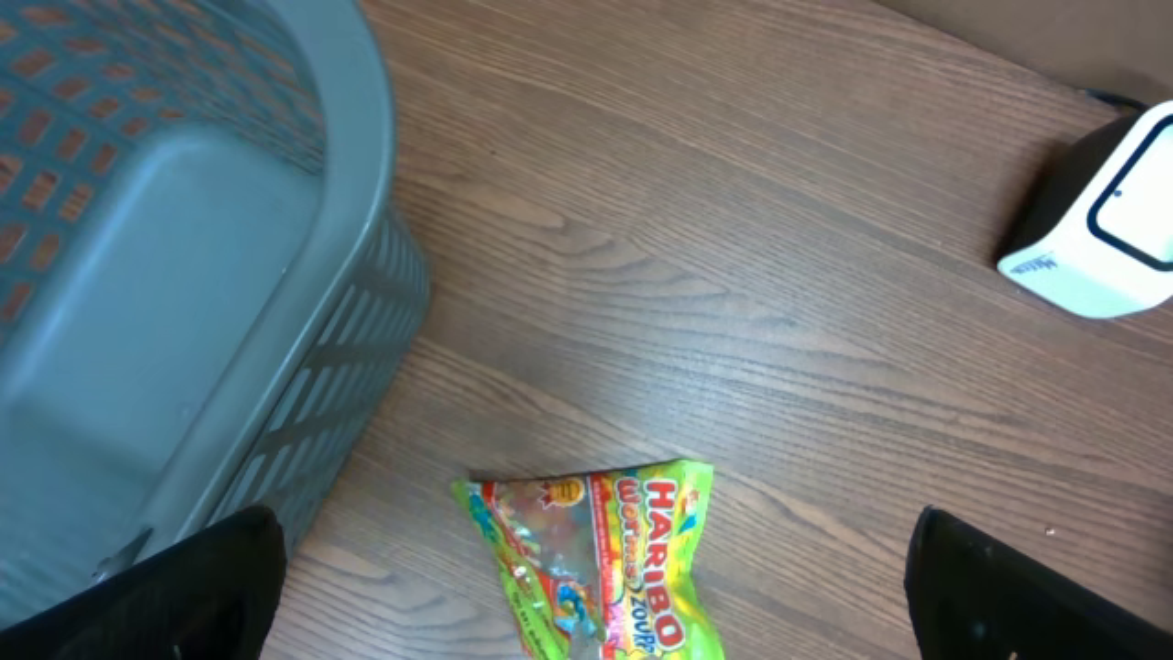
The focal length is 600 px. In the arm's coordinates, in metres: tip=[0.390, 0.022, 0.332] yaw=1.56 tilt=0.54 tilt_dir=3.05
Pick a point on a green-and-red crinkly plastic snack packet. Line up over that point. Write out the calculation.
Green-and-red crinkly plastic snack packet: pixel (592, 534)
Where the gripper would land: (566, 415)
Gap right in the image ≈ 0.018 m
Gap up in the image ≈ -0.074 m
Image right, in the arm's axes = (cos(yaw), sin(yaw)) = (cos(1.56), sin(1.56)) = (0.011, 1.000)
Image up, in the arm's axes = (-sin(yaw), cos(yaw)) = (-1.000, 0.011)
Move = gap right × image right + gap up × image up = 0.018 × (0.011, 1.000) + (-0.074) × (-1.000, 0.011) = (0.074, 0.017) m
Goal = tip + move = (0.390, 0.022) + (0.074, 0.017) = (0.464, 0.039) m
Distance to move = √(0.074² + 0.017²) = 0.076 m
Lined up to begin with (within 0.02 m)? 0.076 ≥ 0.02, so no
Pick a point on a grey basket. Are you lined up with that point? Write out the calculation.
Grey basket: pixel (213, 275)
Where the gripper would land: (566, 415)
Gap right in the image ≈ -0.259 m
Gap up in the image ≈ 0.098 m
Image right, in the arm's axes = (cos(yaw), sin(yaw)) = (cos(1.56), sin(1.56)) = (0.011, 1.000)
Image up, in the arm's axes = (-sin(yaw), cos(yaw)) = (-1.000, 0.011)
Move = gap right × image right + gap up × image up = -0.259 × (0.011, 1.000) + 0.098 × (-1.000, 0.011) = (-0.101, -0.258) m
Goal = tip + move = (0.390, 0.022) + (-0.101, -0.258) = (0.289, -0.236) m
Distance to move = √((-0.101)² + (-0.258)²) = 0.277 m
Lined up (within 0.02 m)? 0.277 ≥ 0.02, so no
